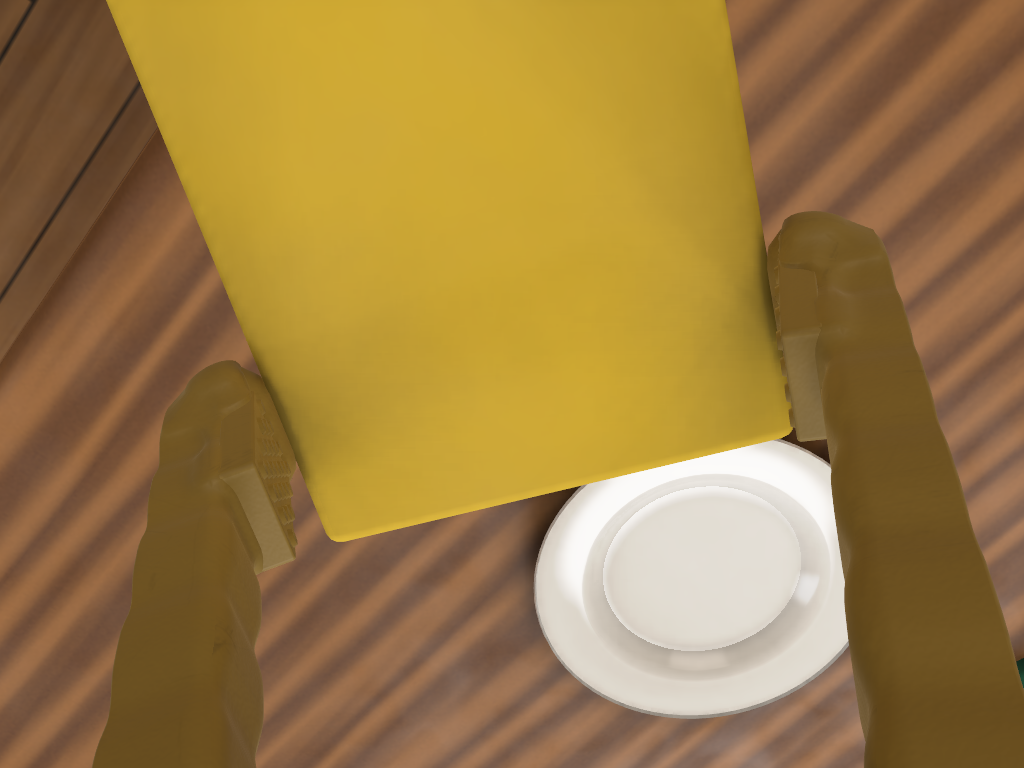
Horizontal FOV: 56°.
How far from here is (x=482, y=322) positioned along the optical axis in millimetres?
163

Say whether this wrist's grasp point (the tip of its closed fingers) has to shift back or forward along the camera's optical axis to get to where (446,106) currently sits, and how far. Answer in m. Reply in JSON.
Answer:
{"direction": "back", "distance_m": 0.025}

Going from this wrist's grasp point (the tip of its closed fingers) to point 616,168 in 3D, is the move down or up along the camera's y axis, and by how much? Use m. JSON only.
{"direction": "up", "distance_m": 0.028}

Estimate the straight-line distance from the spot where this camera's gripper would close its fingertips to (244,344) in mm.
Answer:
211

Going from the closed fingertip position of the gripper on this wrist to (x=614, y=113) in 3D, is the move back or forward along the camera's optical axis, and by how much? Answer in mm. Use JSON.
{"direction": "back", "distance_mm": 24}

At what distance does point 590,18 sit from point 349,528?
0.10 meters

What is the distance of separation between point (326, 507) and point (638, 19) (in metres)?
0.10

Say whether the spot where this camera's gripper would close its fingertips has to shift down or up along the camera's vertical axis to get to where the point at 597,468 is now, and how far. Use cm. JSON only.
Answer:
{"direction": "down", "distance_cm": 2.1}

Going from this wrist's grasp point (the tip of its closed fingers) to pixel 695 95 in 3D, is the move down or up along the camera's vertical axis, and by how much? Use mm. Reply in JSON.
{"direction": "up", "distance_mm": 39}

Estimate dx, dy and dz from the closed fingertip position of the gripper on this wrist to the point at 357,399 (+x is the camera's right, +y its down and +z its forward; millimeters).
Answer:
(-29, 9, -4)

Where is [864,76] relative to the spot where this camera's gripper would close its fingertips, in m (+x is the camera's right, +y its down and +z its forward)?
(0.117, -0.097, 0.149)

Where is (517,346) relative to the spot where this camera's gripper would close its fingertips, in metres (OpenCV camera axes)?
(-0.001, -0.001, -0.008)

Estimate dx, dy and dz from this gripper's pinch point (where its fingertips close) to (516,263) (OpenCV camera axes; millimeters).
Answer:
(-1, -14, -14)

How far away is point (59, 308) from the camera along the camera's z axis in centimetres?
35.2

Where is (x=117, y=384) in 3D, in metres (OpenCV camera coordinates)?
(-0.149, 0.000, 0.364)

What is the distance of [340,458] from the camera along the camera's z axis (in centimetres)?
17.4

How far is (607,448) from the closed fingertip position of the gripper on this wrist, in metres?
0.02

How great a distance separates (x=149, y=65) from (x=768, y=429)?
119mm

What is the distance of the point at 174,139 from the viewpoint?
0.493 feet

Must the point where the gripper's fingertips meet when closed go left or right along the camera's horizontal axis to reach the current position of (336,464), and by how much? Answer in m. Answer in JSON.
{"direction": "left", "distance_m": 0.033}
